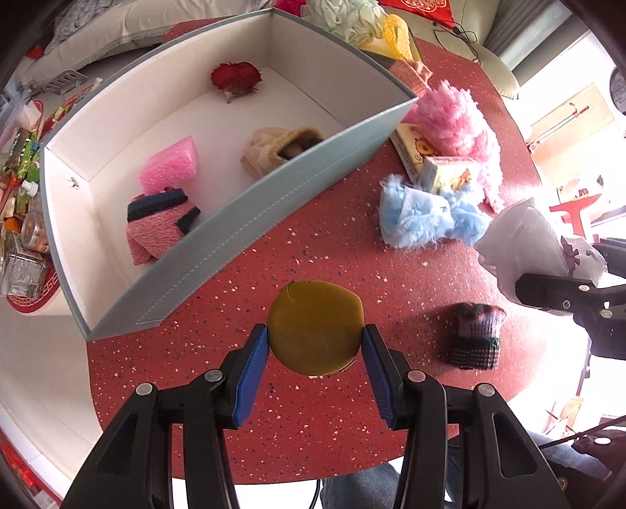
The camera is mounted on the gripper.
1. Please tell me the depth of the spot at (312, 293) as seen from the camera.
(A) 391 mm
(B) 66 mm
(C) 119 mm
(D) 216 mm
C
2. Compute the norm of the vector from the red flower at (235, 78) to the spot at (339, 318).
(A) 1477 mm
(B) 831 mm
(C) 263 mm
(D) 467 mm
C
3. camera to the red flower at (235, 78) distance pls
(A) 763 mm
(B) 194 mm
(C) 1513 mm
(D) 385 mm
B
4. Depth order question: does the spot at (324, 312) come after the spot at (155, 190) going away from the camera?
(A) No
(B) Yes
A
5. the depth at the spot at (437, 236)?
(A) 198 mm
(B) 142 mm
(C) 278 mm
A
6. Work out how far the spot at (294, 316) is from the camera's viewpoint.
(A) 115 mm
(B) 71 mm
A
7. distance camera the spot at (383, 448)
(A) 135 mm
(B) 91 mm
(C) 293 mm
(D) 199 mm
D
